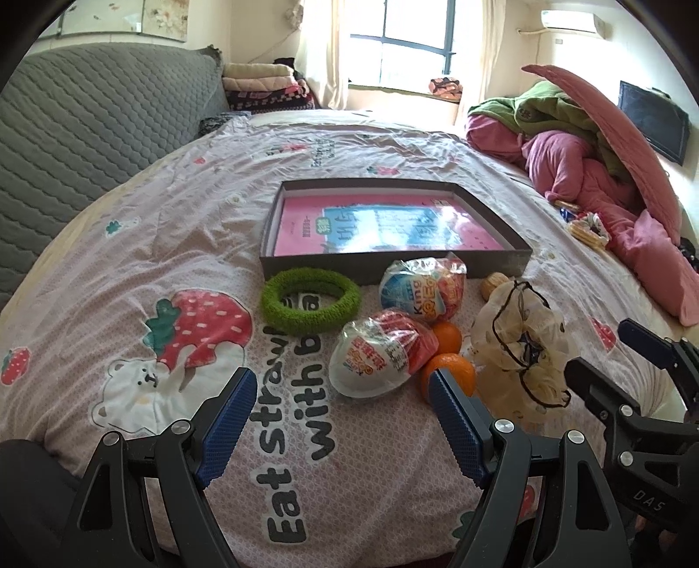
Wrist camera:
<question>From pixel (349,334), how far is pixel (153,422)? [meters] Tell me briefly.</question>
<answer>Roughly 0.163 meters.</answer>
<question>How far is it from pixel (219,516) over to pixel (247,357)? [meters] Answer in a sentence.</question>
<answer>That's roughly 0.120 meters.</answer>
<question>How far away does pixel (551,258) sit from the point where this was shot? [meters] Answer in a sentence.</question>
<answer>It's roughly 0.329 meters from the lens.</answer>
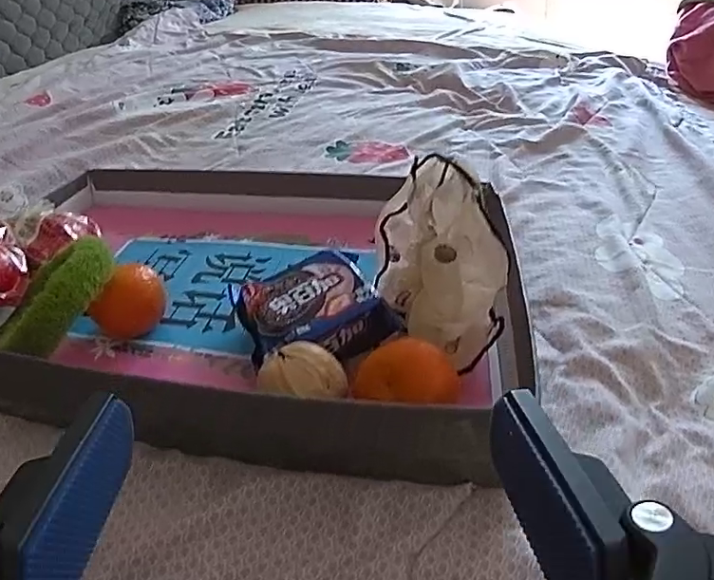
<question>From pixel (636,201), how far is pixel (36,308)? [meters] Tell me briefly.</question>
<answer>Roughly 0.432 meters.</answer>
<question>How far is it from pixel (568,369) over to pixel (31,7)? [meters] Answer in a sentence.</question>
<answer>That's roughly 1.211 meters.</answer>
<question>How far away does pixel (460,35) sit from the point where this was shot? [meters] Answer in a sentence.</question>
<answer>It's roughly 1.175 meters from the lens.</answer>
